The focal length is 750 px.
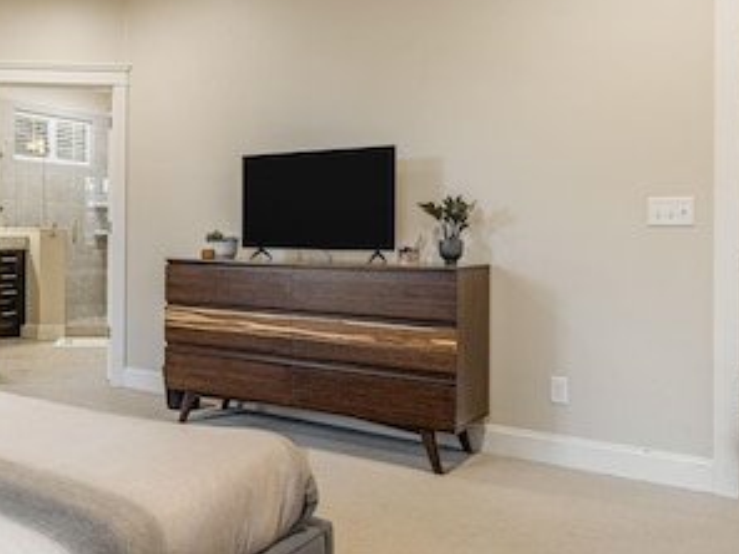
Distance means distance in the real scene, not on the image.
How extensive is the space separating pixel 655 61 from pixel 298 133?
71.6 inches

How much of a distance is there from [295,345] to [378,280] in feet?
1.84

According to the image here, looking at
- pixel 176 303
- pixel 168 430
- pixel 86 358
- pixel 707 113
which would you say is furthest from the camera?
pixel 86 358

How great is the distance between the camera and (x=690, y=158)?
347cm

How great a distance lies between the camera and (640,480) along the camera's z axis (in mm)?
3575

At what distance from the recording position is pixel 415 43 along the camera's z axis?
402 cm

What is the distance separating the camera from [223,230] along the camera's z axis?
15.1 feet

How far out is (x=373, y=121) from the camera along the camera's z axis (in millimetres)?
4142

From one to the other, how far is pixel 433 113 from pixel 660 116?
3.35 feet

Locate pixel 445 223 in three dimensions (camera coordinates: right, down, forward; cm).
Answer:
(34, -27, 383)

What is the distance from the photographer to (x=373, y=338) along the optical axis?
359cm

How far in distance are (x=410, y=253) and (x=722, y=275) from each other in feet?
4.31

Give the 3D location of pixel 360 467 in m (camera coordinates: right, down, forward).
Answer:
(-0.06, 0.87, 3.54)

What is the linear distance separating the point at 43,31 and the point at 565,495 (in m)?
4.16

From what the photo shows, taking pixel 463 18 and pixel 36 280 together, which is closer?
pixel 463 18

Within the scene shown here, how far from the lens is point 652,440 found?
3.58 m

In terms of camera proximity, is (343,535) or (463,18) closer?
(343,535)

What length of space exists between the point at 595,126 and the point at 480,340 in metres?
1.10

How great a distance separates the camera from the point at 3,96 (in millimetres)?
6889

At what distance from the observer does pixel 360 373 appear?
11.9 feet

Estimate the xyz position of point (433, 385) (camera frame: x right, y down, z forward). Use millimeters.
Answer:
(254, 479, 3481)

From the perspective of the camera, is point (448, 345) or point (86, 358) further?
point (86, 358)

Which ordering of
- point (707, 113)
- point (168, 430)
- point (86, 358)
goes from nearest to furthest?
point (168, 430) < point (707, 113) < point (86, 358)
